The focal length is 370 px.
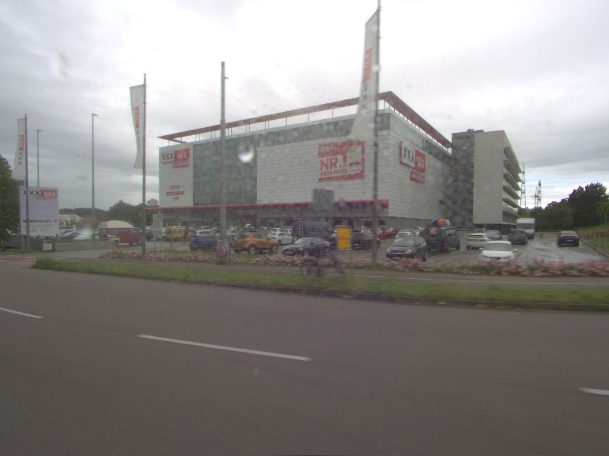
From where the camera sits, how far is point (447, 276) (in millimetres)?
12821

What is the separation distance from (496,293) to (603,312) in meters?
1.96

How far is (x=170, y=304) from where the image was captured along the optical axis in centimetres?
898

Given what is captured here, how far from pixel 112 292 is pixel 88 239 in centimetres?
3378

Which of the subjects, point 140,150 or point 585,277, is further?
point 140,150

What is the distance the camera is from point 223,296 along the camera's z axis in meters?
10.2

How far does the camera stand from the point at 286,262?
17.8m

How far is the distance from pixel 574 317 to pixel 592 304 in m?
0.99

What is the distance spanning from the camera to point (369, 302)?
9.10 meters

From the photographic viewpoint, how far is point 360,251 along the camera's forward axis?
3254 centimetres

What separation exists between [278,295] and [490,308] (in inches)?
207

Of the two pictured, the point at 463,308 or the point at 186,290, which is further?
the point at 186,290

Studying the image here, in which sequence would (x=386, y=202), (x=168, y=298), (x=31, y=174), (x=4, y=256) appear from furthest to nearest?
(x=386, y=202) > (x=31, y=174) > (x=4, y=256) > (x=168, y=298)

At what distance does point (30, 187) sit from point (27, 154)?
3.13 metres

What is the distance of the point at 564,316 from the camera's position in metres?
7.17

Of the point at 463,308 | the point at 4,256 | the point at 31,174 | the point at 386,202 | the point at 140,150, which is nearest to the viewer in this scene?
the point at 463,308

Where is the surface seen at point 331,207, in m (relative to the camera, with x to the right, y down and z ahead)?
(0.85, -0.61, 11.61)

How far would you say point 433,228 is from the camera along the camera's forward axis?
99.7 ft

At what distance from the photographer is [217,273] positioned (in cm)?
1411

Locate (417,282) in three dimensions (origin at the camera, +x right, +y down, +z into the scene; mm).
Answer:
(3461, 1620, 11326)

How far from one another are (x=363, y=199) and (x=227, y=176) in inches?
2474

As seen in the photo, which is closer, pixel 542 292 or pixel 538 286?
pixel 542 292

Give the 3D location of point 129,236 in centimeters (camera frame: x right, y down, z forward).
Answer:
(-1937, 98, 4182)
